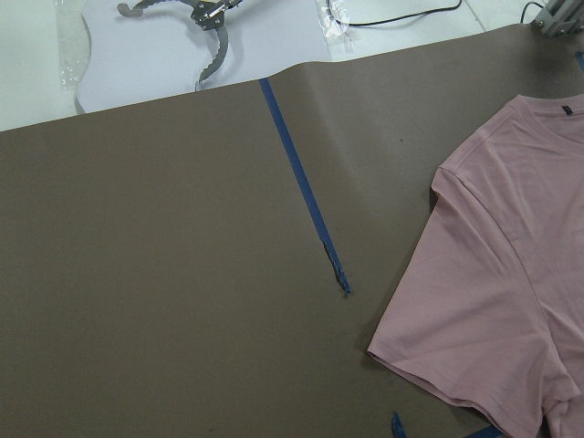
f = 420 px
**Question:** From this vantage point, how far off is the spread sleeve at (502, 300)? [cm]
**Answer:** 40.4 cm

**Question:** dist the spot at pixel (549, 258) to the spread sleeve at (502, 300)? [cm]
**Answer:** 7.3 cm

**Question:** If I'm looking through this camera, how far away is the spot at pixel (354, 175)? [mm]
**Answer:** 437 mm

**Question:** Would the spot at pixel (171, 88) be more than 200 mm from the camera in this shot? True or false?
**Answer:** True

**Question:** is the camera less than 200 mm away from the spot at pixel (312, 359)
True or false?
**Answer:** False

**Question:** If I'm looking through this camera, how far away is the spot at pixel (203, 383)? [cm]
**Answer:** 35.0 cm

